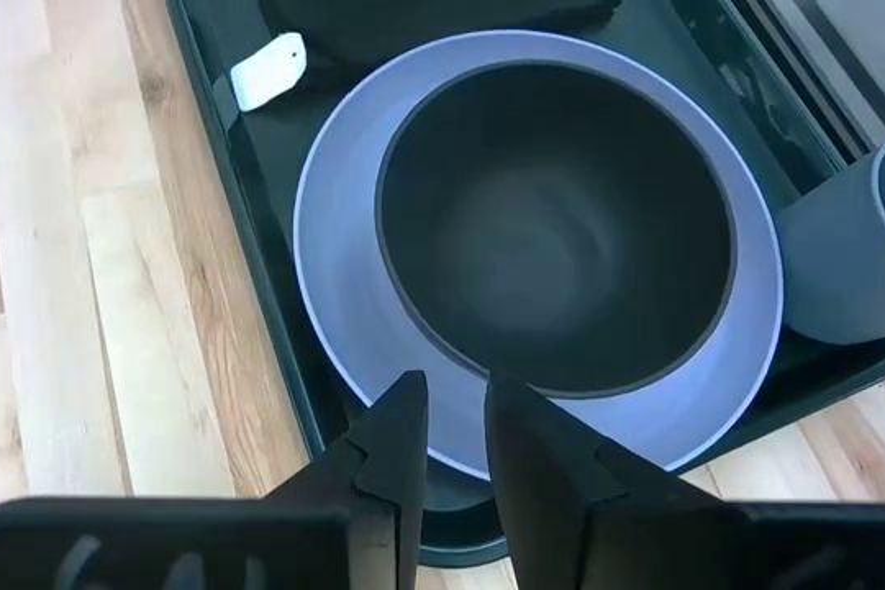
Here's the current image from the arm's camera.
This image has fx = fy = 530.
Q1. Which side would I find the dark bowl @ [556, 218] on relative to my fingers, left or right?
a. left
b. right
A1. b

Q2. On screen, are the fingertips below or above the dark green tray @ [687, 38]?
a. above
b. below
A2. b

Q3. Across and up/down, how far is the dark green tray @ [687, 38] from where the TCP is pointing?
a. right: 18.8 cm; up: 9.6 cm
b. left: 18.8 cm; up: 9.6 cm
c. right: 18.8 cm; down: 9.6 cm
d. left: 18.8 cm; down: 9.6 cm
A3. a

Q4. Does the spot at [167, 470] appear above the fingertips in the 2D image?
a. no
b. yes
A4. a

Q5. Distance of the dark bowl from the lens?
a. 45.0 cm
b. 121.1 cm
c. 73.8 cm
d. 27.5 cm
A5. d

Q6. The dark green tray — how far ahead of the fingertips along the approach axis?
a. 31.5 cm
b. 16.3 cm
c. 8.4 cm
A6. a

